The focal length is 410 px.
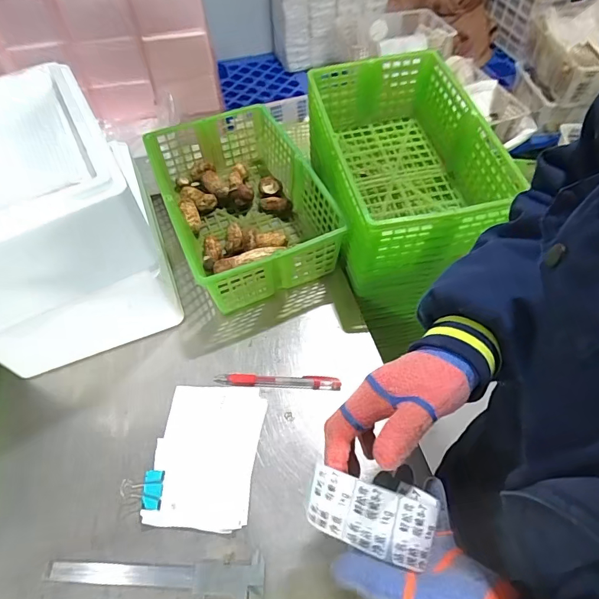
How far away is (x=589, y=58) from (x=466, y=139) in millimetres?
1268

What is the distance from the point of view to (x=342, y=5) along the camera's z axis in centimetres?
181.1

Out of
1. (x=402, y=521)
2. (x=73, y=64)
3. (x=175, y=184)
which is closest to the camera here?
(x=402, y=521)

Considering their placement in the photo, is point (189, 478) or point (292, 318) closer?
point (189, 478)

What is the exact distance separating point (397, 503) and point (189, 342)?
1.224 ft

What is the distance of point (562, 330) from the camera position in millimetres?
213

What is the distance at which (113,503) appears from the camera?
1.493ft

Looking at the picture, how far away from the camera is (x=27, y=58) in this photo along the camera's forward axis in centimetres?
150.5

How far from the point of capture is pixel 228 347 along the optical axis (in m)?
0.56

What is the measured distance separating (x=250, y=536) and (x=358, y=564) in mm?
216

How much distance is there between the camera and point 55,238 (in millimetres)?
401

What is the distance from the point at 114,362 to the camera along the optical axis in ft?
1.81

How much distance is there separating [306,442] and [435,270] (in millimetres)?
304

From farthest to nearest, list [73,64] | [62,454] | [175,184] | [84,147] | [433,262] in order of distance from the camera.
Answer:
[73,64], [175,184], [433,262], [62,454], [84,147]

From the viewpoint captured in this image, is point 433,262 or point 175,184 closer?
point 433,262

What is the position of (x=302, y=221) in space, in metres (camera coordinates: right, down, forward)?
(0.004, -0.132, 0.694)

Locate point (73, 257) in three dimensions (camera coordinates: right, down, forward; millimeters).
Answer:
(-235, -43, 428)

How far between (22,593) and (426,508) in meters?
0.42

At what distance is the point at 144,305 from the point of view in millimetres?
532

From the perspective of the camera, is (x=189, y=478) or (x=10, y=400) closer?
(x=189, y=478)

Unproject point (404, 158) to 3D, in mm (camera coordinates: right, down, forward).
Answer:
(176, -237, 688)

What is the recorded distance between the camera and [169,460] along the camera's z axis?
1.563 feet

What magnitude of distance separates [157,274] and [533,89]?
1855 millimetres
